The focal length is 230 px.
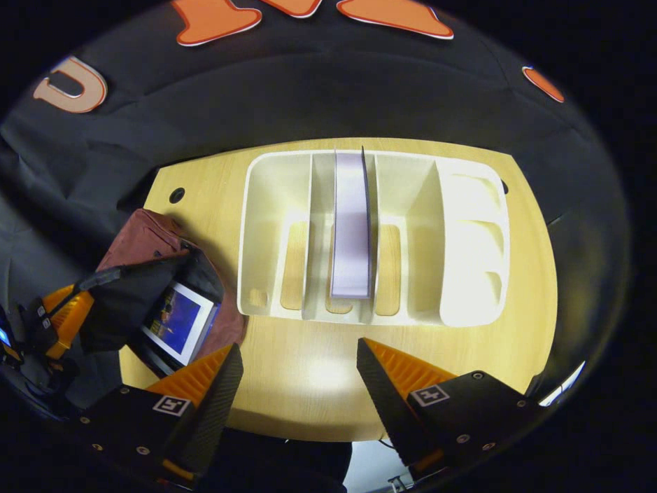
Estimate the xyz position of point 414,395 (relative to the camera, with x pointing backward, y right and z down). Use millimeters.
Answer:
(-67, 38, 66)

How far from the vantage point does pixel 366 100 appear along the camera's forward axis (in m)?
0.332

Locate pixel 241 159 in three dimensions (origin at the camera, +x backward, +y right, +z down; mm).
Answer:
(-520, -218, -261)

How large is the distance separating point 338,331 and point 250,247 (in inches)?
8.31

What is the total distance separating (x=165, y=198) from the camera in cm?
50.1

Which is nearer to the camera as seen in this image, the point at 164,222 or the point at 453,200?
the point at 453,200

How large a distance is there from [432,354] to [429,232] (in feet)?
0.772

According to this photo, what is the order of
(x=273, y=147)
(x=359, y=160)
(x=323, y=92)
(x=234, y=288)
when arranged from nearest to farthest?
(x=359, y=160) → (x=323, y=92) → (x=234, y=288) → (x=273, y=147)

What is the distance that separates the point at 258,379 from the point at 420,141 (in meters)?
0.704

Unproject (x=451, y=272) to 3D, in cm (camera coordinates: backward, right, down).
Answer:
(-23.4, 14.4, 3.2)

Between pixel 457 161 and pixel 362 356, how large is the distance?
0.919ft

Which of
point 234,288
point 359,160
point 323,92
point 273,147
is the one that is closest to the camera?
point 359,160

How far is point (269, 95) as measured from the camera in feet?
0.998

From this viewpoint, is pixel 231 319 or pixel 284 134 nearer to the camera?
pixel 231 319

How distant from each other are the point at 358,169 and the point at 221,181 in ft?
1.414

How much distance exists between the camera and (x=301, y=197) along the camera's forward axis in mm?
374

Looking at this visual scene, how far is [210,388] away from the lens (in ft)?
0.249

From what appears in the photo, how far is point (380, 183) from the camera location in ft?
1.049

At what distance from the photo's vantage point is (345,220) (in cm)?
17.8

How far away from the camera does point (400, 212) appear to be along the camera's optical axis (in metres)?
0.398

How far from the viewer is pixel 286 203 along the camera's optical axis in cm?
38.8

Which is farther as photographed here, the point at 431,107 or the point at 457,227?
the point at 431,107

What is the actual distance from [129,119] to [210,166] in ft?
0.942
